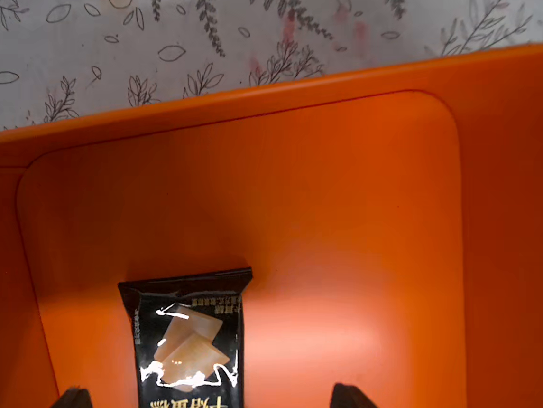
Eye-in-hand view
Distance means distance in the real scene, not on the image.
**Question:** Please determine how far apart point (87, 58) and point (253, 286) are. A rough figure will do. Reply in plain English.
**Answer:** The distance is about 11 cm.

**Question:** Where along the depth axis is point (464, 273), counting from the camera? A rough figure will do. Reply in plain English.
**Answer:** Roughly 16 cm.

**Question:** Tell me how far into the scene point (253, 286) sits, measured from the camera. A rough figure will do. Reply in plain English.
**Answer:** Depth: 14 cm.

